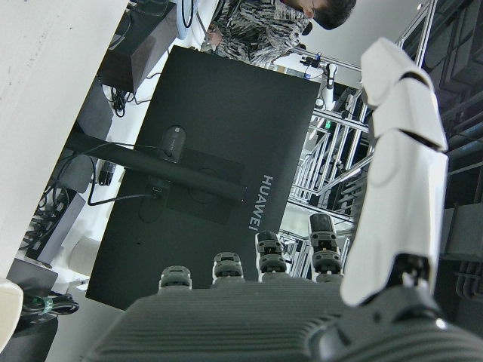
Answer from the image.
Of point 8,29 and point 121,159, point 8,29 is lower.
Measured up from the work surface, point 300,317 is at 11.7 in.
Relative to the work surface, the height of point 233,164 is 8.4 in.
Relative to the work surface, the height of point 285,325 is 11.6 in.
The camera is 11.0 in above the work surface.
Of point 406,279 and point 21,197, point 406,279 is higher.
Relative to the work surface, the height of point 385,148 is 12.0 in.
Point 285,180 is 12.6 in above the work surface.
